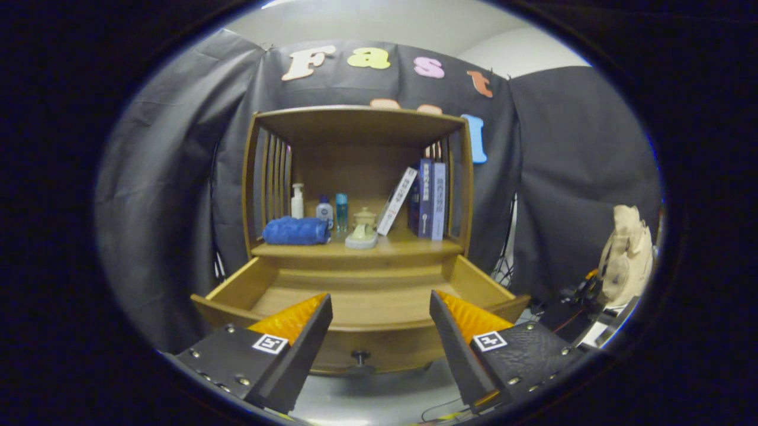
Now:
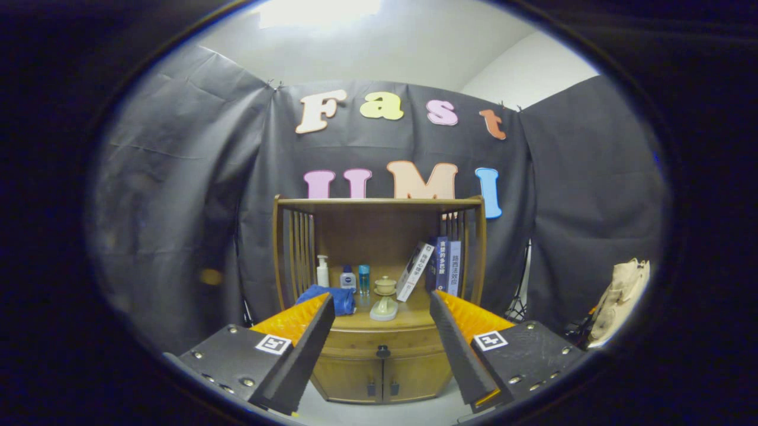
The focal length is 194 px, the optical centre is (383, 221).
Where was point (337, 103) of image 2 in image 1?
[326, 55]
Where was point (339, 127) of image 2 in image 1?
[325, 73]
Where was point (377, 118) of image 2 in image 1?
[364, 67]
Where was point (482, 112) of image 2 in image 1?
[470, 72]
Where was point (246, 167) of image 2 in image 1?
[229, 110]
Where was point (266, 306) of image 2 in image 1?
[237, 250]
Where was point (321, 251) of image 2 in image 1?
[297, 181]
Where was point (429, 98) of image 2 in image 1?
[417, 55]
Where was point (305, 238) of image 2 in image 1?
[281, 169]
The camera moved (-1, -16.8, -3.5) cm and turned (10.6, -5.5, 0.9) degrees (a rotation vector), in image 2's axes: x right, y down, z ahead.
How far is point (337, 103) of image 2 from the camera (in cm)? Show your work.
In image 1: (326, 55)
Lens distortion: too large to triangulate
Estimated depth ≈ 88.7 cm
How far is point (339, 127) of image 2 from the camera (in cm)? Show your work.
In image 1: (325, 73)
Lens distortion: too large to triangulate
Estimated depth ≈ 86.9 cm
